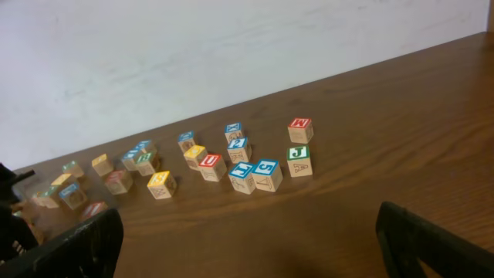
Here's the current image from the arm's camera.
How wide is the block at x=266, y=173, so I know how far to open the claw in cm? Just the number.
4.2
